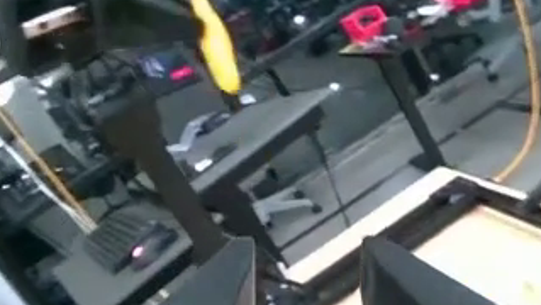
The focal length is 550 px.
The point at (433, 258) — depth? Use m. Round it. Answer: 0.75 meters.
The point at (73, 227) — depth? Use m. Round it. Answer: 3.57 meters.
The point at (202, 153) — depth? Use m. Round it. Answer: 1.50 meters.
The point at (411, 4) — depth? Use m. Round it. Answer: 2.66 meters.
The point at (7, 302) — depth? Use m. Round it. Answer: 3.39 meters.
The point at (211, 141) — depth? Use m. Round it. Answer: 1.58 meters.
